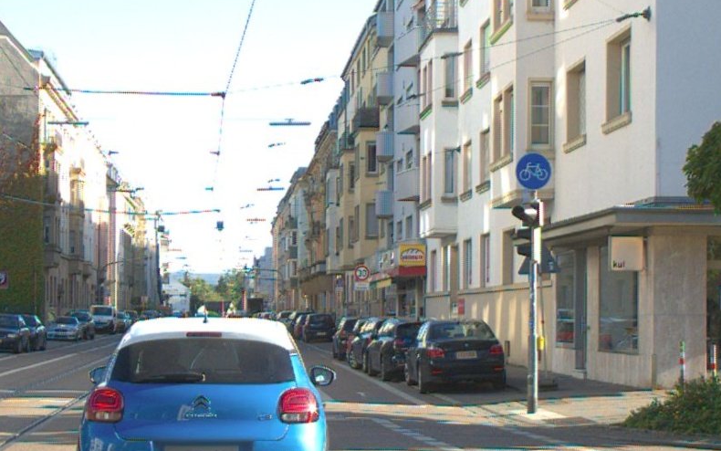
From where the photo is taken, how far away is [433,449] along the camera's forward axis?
57.4 ft

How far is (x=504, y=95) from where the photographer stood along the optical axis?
1519 inches

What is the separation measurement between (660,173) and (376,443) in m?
12.0

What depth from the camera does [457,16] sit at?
5249 centimetres

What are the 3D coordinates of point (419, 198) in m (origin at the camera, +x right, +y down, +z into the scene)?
(2.43, -1.05, 61.98)

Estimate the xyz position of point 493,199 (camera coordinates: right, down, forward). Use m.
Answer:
(3.54, -0.66, 39.88)

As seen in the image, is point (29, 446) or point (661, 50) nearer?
point (29, 446)

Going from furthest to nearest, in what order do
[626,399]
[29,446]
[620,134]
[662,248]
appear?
[620,134] → [662,248] → [626,399] → [29,446]

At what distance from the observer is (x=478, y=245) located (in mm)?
47940

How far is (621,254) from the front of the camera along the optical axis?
28569 millimetres

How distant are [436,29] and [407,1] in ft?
23.6

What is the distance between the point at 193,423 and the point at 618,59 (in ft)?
79.1

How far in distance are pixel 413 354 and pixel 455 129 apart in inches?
808

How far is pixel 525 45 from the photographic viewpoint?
36927 millimetres

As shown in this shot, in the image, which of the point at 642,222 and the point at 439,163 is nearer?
the point at 642,222

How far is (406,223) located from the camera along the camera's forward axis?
67036mm

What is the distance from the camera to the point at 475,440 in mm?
19081

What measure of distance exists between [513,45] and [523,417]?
50.0 feet

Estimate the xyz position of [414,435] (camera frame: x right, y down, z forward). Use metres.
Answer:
(0.73, 2.69, 19.78)

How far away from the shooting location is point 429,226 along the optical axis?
176ft

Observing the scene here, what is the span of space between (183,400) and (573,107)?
1075 inches

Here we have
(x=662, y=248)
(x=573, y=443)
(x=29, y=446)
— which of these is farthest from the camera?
(x=662, y=248)
